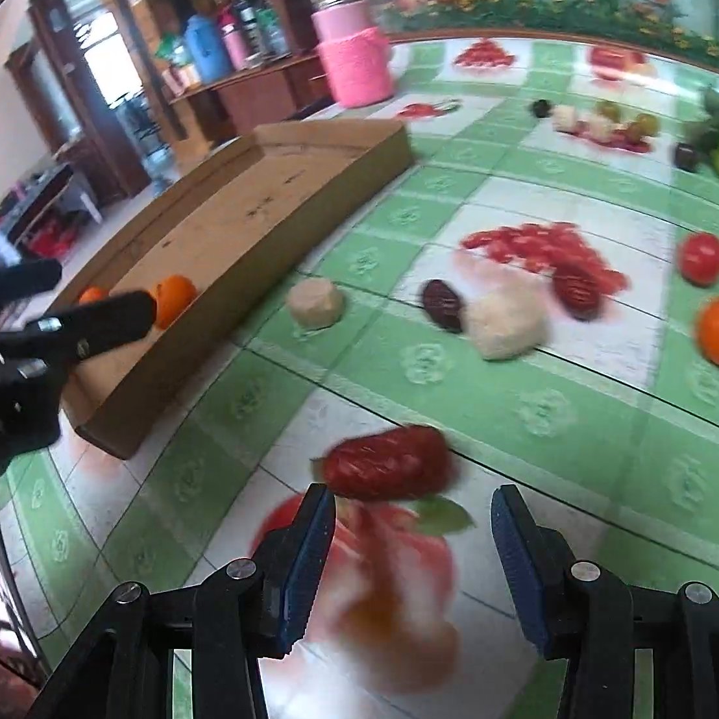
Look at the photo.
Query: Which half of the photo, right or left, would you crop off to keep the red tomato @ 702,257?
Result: left
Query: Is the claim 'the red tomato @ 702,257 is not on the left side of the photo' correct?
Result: yes
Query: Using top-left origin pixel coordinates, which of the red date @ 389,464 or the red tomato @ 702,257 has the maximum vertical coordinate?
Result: the red date
